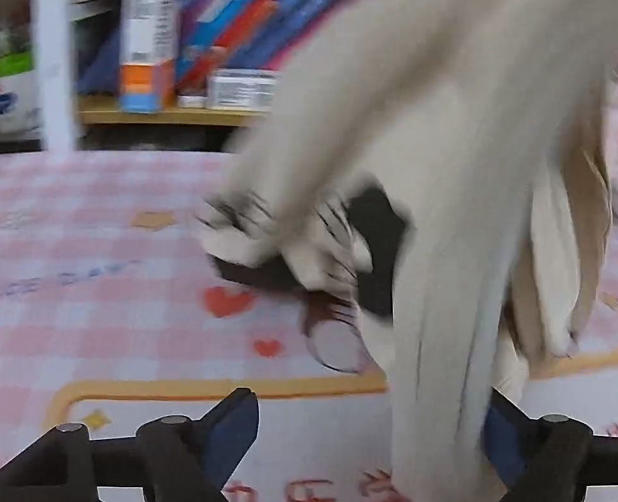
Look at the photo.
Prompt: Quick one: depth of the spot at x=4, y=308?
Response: Seen from the camera, the spot at x=4, y=308 lies at a depth of 28.3 centimetres.

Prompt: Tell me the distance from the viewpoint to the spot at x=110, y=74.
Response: The spot at x=110, y=74 appears at a camera distance of 54.8 centimetres.

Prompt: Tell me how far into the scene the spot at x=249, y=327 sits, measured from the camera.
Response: The camera sees the spot at x=249, y=327 at a depth of 29.7 centimetres.

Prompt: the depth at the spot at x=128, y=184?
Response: The distance from the camera to the spot at x=128, y=184 is 44.9 centimetres.

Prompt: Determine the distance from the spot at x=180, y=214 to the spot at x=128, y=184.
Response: The spot at x=180, y=214 and the spot at x=128, y=184 are 8.6 centimetres apart.

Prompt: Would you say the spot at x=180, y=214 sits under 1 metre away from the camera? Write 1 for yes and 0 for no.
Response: 1

